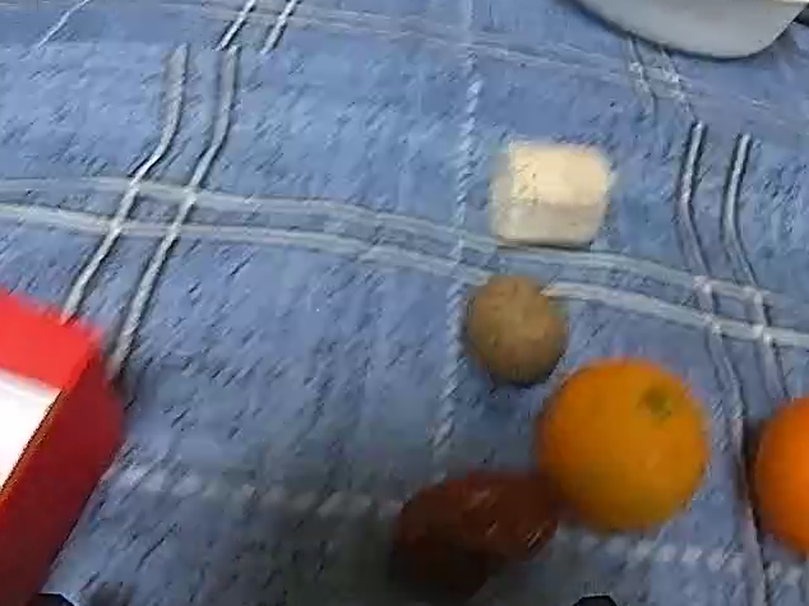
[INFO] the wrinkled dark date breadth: 18 millimetres.
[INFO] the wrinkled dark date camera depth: 129 millimetres.
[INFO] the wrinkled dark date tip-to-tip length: 32 millimetres.
